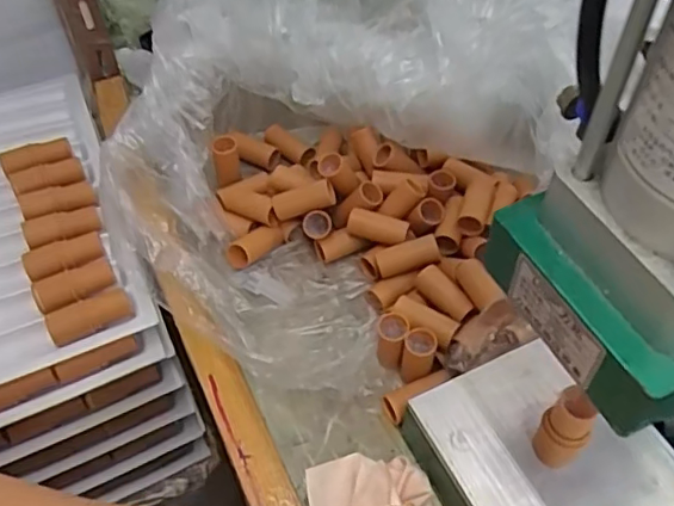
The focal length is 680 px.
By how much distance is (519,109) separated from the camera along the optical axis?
1.639 ft

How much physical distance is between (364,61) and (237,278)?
0.627 feet

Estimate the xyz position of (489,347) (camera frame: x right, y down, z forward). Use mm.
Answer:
(101, 63, 450)

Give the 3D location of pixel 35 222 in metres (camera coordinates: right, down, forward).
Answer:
(-0.231, -0.023, 0.525)

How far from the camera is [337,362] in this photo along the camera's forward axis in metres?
0.483

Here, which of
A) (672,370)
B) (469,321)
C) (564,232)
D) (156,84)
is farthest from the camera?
(156,84)

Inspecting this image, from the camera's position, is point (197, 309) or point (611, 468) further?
point (197, 309)

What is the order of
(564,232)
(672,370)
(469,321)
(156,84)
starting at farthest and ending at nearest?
1. (156,84)
2. (469,321)
3. (564,232)
4. (672,370)

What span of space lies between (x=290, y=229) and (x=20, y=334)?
209 millimetres

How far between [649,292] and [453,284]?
257 millimetres

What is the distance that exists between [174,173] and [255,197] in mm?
70

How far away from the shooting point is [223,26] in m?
0.514

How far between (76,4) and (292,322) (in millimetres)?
342

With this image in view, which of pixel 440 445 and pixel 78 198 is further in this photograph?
pixel 78 198

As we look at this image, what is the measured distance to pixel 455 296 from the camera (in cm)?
47.8

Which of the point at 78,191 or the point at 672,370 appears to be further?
the point at 78,191

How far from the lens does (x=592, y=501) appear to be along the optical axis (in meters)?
0.374

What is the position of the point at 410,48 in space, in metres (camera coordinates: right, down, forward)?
(0.054, -0.150, 0.501)

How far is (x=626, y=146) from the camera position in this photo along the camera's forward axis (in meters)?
0.217

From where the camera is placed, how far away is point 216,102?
1.809ft

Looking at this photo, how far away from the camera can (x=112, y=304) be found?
1.606 ft

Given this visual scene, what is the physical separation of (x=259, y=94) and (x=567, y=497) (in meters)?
0.366

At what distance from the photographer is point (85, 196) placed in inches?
21.95
